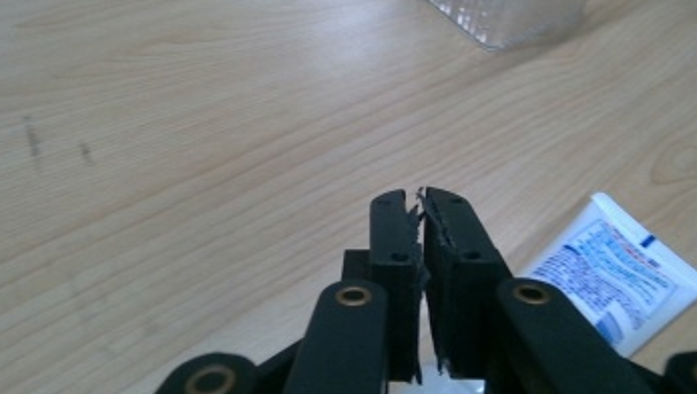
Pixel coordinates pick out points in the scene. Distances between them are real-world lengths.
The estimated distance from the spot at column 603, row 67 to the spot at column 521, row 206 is 14 cm.
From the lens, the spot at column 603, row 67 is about 27 cm away.
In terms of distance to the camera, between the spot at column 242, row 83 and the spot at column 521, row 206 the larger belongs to the spot at column 242, row 83.
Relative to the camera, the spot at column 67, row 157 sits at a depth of 22 cm.
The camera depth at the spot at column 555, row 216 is 21 cm.
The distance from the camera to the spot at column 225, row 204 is 21 cm.
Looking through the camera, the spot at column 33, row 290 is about 18 cm away.
